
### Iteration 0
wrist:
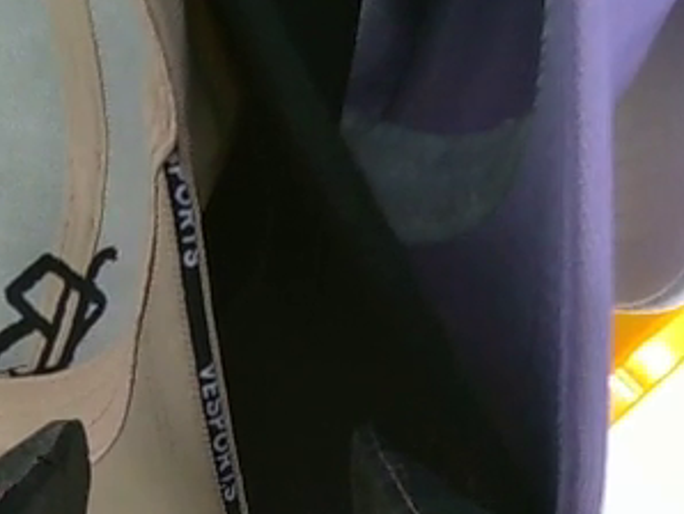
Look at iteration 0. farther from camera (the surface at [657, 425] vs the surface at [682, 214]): surface at [657, 425]

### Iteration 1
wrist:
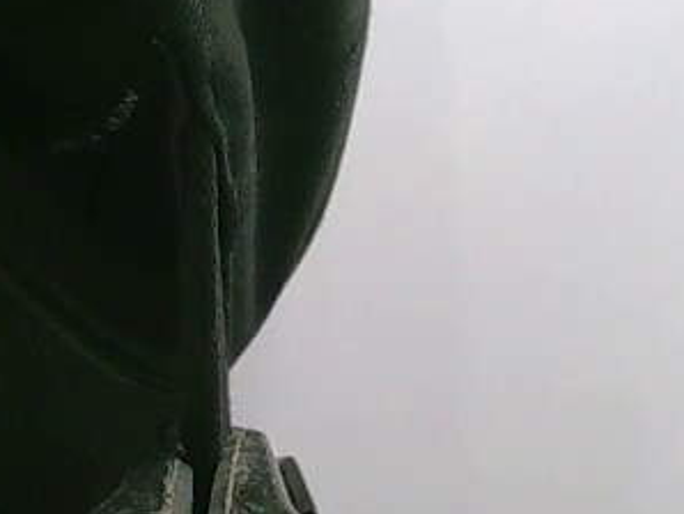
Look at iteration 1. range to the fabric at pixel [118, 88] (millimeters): 189
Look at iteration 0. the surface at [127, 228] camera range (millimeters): 233

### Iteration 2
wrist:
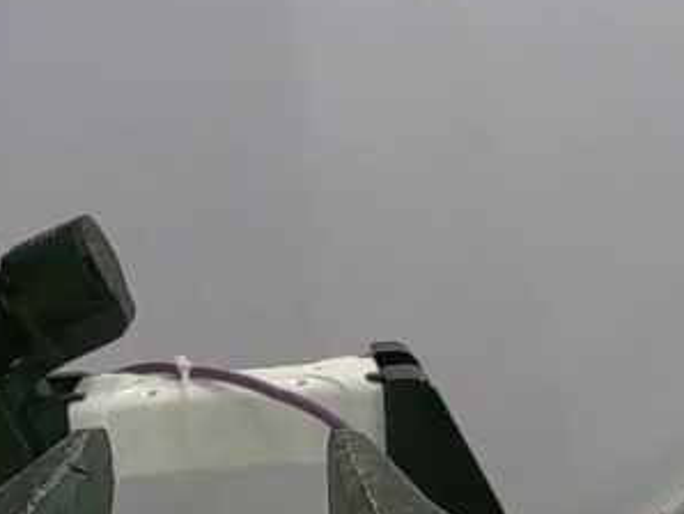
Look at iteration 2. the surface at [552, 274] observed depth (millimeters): 829
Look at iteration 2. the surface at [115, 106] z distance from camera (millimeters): 750
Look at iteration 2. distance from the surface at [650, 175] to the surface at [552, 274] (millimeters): 119
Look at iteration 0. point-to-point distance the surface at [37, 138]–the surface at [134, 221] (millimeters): 41
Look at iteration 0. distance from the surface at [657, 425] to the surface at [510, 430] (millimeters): 156
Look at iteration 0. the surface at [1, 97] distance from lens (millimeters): 249
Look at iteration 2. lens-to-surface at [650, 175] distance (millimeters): 826
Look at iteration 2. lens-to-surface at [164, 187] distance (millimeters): 767
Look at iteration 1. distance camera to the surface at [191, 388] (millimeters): 132
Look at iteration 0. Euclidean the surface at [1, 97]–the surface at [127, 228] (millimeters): 56
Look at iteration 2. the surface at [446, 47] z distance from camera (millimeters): 783
